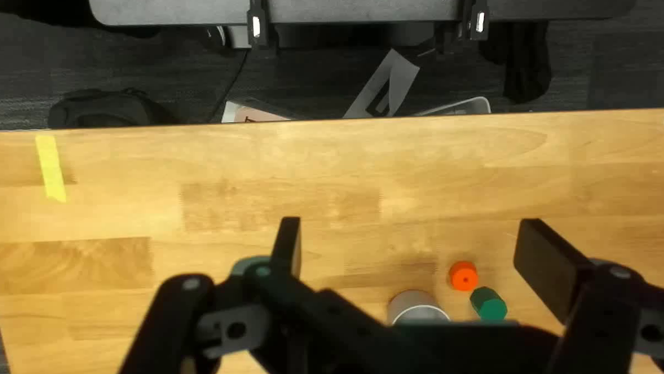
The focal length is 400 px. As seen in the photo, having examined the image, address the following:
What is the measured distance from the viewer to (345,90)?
4.353 ft

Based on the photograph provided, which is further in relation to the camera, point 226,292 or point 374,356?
point 226,292

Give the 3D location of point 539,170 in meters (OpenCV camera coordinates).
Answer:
(0.283, -0.022, 0.553)

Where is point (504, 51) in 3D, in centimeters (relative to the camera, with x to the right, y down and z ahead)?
(55.2, -43.5, 129.2)

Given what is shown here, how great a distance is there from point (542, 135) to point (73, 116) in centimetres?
120.3

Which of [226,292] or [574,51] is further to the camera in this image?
[574,51]

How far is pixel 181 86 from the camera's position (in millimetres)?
1316

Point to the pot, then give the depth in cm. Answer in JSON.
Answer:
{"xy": [404, 304], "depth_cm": 54.3}

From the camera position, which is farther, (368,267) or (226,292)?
(368,267)

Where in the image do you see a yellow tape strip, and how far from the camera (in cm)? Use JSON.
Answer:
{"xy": [51, 168], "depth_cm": 52.7}

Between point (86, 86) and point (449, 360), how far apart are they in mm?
1516

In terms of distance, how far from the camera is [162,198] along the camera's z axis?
21.29 inches

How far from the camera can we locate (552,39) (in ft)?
4.362

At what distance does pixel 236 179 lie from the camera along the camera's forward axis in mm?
539

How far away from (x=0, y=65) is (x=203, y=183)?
121.8 centimetres

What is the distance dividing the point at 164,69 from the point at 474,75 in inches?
39.89

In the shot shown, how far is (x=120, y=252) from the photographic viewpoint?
556 millimetres

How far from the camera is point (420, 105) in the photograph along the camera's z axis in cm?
135.2

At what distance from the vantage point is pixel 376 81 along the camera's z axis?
1.304 metres
